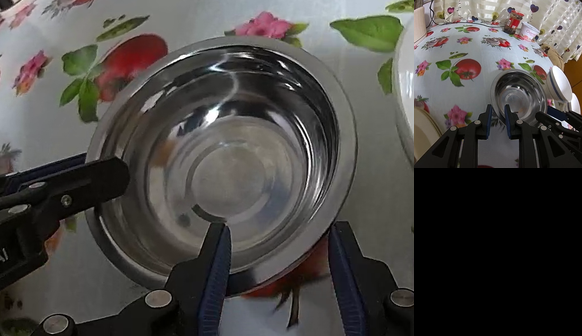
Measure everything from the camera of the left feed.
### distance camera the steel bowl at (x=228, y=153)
0.17 metres or so.

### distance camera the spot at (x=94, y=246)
0.20 metres or so.

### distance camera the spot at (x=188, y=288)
0.09 metres or so.

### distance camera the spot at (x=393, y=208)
0.14 metres or so.

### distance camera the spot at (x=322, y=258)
0.15 metres or so.

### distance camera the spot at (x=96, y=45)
0.29 metres or so.

